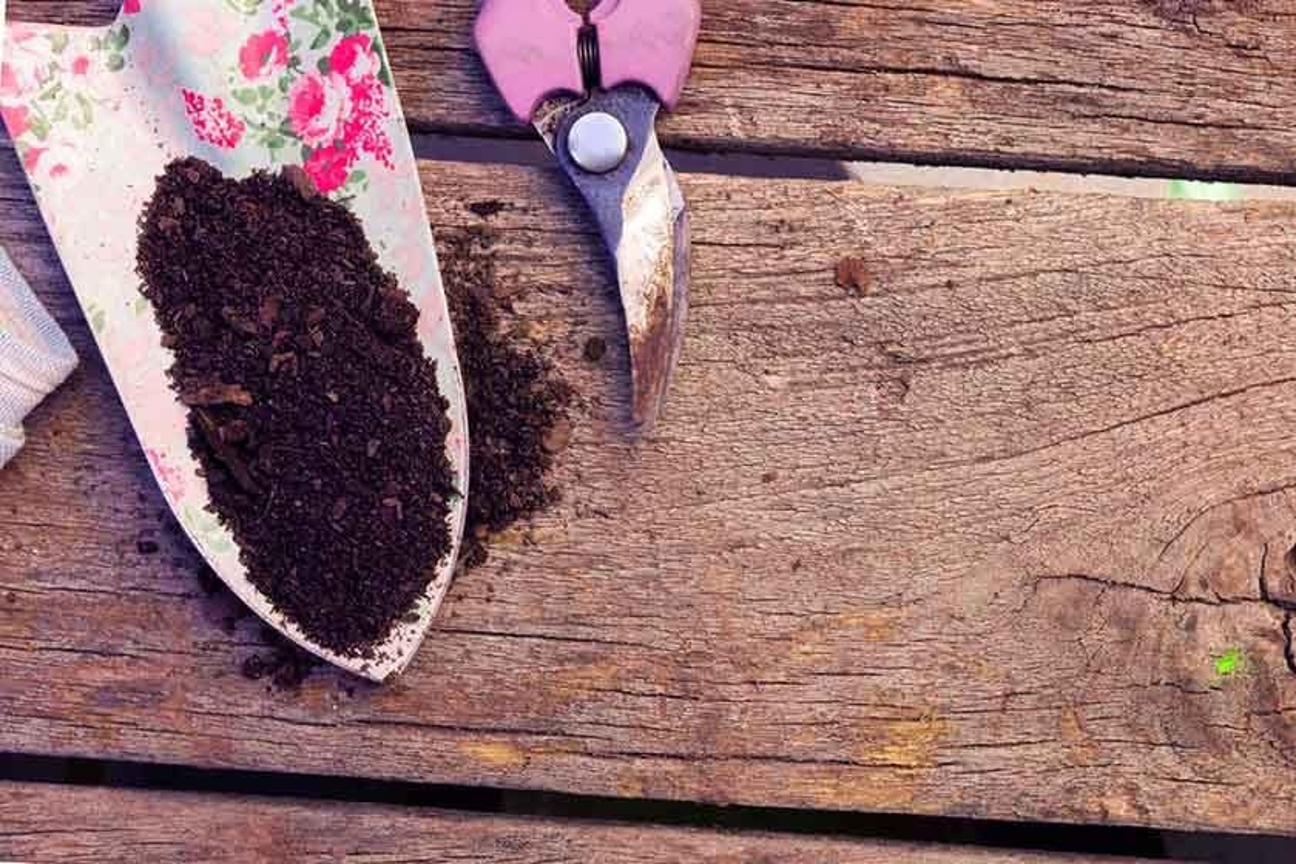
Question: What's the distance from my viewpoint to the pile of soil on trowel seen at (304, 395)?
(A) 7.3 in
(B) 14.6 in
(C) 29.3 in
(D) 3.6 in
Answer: (B)

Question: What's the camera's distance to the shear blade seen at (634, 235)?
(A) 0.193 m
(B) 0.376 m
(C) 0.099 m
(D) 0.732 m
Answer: (B)

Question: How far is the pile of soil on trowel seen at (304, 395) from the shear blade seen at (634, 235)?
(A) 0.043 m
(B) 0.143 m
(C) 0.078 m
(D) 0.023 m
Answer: (C)

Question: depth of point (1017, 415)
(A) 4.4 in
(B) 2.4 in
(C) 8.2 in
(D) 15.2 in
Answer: (D)

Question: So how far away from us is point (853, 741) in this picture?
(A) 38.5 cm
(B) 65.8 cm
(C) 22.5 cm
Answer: (A)

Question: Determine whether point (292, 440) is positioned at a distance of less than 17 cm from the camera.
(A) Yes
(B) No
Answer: (B)

